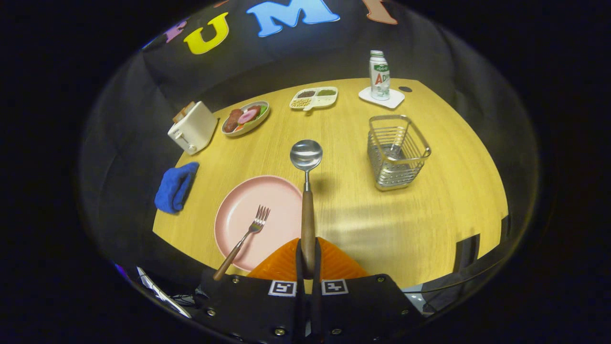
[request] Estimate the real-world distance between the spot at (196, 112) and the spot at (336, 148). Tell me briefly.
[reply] About 53.0 centimetres.
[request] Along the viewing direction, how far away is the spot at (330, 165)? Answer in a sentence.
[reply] The camera is 30.7 centimetres from the spot at (330, 165).
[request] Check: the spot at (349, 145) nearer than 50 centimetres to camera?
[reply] Yep
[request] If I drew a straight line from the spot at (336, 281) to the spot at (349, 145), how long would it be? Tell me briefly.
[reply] roughly 30.6 centimetres
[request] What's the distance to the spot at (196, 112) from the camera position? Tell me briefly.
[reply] Looks like 41.1 centimetres.
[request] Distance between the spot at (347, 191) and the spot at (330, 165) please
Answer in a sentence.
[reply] They're about 7.4 centimetres apart.
